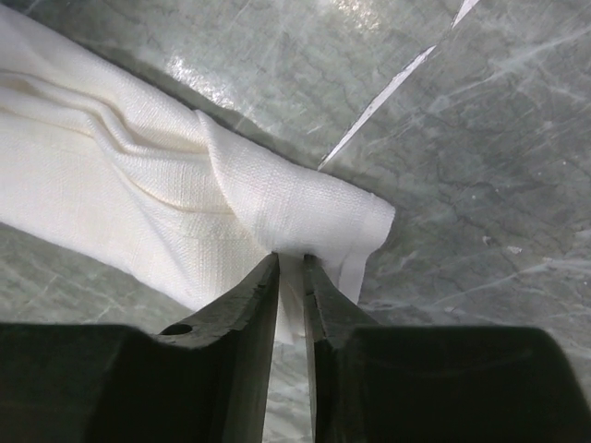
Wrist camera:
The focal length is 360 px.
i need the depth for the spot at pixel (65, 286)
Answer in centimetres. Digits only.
20.2

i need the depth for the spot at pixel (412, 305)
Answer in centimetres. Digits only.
16.2

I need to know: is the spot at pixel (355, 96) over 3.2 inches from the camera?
Yes

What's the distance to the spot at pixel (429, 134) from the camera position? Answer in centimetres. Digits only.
13.3

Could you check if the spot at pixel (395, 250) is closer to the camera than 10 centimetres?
No

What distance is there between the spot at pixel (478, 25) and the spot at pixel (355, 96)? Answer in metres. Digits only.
0.045

